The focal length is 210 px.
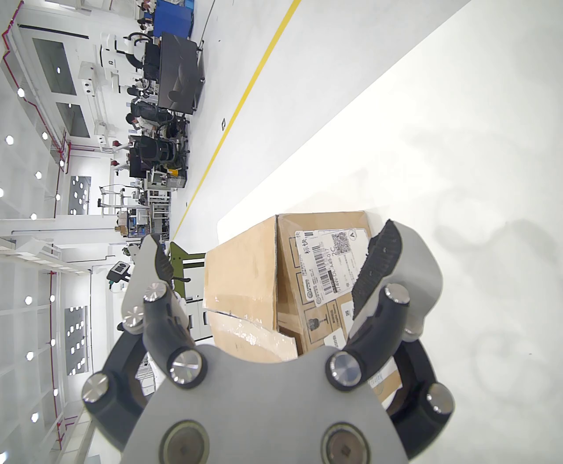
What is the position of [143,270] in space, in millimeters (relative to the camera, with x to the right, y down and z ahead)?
(-60, 22, 94)

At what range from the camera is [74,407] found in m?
4.595

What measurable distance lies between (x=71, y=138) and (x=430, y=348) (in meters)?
8.775

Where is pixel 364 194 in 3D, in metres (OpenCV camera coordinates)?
(0.135, -0.043, 0.316)

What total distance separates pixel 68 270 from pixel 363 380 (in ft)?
27.115

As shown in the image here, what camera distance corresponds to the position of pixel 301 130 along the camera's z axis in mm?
1323

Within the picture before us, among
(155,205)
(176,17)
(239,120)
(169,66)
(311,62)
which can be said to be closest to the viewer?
(311,62)

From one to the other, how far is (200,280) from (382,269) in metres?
1.812

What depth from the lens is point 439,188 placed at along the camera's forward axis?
232 mm

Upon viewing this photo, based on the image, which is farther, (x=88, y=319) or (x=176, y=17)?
(x=88, y=319)

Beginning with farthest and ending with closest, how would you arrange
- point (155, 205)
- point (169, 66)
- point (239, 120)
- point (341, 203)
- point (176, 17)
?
point (155, 205), point (176, 17), point (169, 66), point (239, 120), point (341, 203)

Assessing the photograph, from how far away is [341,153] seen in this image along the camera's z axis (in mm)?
347

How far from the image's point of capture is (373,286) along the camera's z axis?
0.082 metres

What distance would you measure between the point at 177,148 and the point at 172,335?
435.4cm

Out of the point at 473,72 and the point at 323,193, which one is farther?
the point at 323,193

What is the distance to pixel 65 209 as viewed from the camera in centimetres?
550.6

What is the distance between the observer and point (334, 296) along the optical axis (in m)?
0.229

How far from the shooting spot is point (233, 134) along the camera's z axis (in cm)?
221.2

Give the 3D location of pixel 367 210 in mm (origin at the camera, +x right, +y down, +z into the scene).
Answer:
(139, -19, 312)

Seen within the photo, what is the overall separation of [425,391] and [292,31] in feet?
6.416

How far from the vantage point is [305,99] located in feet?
4.273

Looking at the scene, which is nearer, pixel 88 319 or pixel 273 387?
pixel 273 387

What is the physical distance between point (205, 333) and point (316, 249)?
193.7 centimetres
